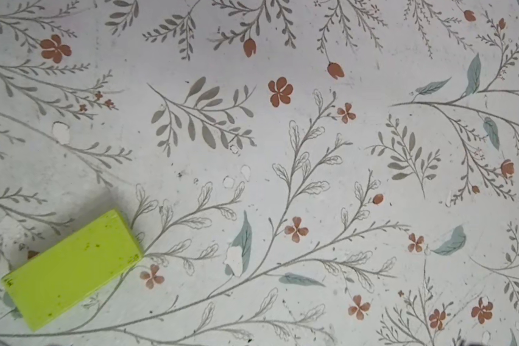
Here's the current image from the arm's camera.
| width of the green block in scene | 3.0 centimetres |
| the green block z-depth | 20.7 centimetres |
